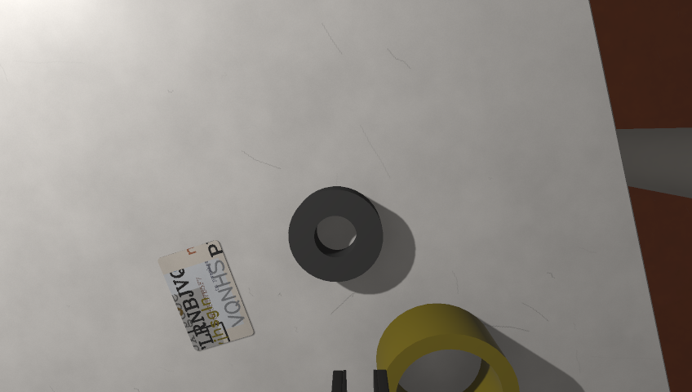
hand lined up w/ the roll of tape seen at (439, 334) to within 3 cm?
No.

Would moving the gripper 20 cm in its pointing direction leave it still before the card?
No.

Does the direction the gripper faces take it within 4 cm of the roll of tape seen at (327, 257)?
Yes.

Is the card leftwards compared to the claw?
Yes.

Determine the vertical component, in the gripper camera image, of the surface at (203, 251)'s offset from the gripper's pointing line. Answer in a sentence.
The gripper's vertical error to the surface at (203, 251), expressed in its own frame, is 1.5 cm up.

